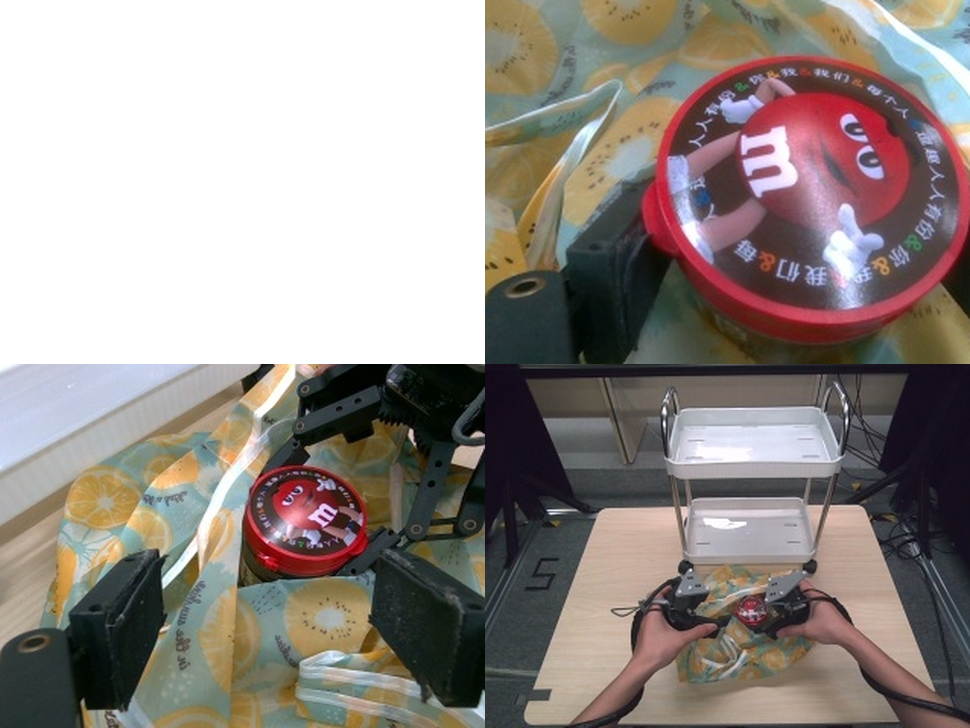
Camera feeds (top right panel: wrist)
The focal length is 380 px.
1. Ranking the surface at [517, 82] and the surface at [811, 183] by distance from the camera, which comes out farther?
The surface at [517, 82]
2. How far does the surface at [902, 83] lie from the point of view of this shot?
9.2 centimetres
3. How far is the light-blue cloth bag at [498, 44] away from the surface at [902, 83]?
17.2 centimetres
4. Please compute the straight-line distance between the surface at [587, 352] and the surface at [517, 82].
15.2 centimetres
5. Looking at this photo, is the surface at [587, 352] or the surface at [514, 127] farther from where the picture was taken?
The surface at [514, 127]
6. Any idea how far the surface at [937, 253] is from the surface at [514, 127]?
16.6 centimetres
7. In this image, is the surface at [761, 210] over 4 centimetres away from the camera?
Yes
